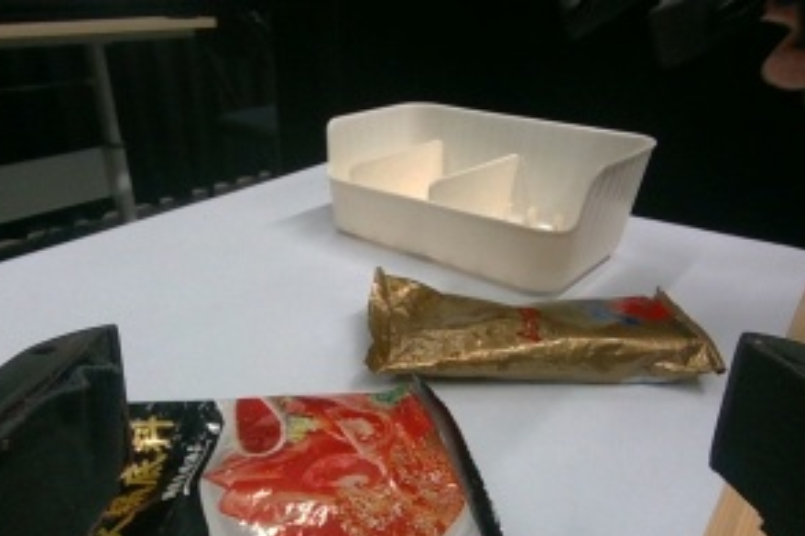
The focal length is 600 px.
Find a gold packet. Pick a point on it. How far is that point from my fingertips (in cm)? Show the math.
Where the fingertips would meet: at (419, 364), depth: about 11.2 cm
Gold packet: at (614, 339), depth: about 32.1 cm
Ahead = object depth - fingertip depth = 32.1 - 11.2 = 20.9 cm
Right of the fingertips: about 12.5 cm
Down from the fingertips: about -0.1 cm
Straight-line distance = sqrt(ahead^2 + right^2 + down^2) = sqrt(20.9^2 + 12.5^2 + (-0.1)^2) = 24.4 cm
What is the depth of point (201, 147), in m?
2.540
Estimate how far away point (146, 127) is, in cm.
234.5
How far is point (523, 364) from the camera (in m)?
0.317
